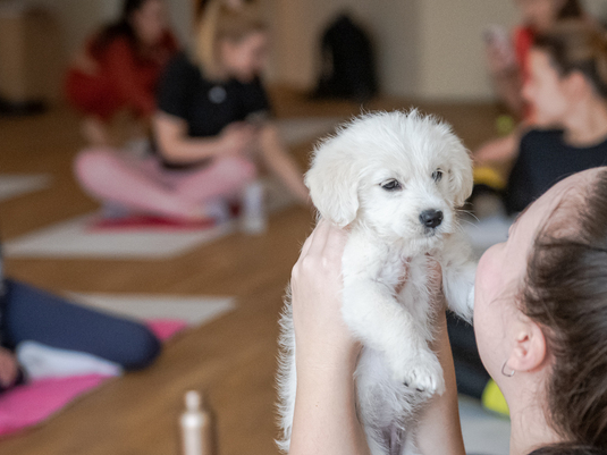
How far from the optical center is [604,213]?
3.17 ft

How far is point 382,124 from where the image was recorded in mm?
1423

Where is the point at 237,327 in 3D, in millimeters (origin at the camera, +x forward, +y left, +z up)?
(3910, 215, -328)

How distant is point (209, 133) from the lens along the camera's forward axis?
226 inches

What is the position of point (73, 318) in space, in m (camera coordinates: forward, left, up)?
(3.42, 0.65, -0.26)

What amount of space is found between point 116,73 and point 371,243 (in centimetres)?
559

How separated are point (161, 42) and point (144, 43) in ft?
0.40

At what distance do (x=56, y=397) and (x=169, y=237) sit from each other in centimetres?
223

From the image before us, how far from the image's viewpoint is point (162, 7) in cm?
674

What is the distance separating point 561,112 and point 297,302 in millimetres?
2246

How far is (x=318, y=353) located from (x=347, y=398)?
0.06 m

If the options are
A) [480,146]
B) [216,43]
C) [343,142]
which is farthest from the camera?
[480,146]

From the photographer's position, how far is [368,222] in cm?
138

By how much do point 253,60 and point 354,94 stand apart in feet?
17.2

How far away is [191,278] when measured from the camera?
4657mm

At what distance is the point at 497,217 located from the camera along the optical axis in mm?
4880

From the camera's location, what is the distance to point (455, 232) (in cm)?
144

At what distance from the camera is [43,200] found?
21.0 ft

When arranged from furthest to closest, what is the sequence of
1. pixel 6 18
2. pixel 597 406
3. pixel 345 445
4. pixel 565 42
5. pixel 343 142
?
pixel 6 18, pixel 565 42, pixel 343 142, pixel 345 445, pixel 597 406

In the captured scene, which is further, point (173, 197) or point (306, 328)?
point (173, 197)

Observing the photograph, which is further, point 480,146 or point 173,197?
point 480,146

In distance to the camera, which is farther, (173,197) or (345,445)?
(173,197)

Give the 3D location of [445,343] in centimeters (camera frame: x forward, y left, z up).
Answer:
(141, -17, -14)
